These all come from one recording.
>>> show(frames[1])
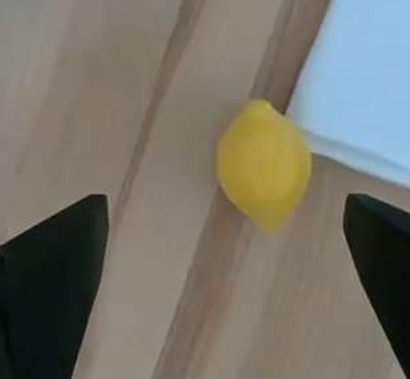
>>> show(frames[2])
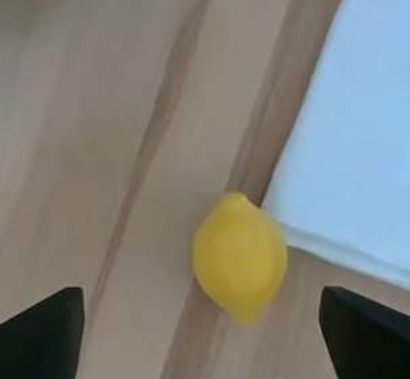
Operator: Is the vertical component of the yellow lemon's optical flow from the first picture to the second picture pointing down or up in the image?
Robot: down
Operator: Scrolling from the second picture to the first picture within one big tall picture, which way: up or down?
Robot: down
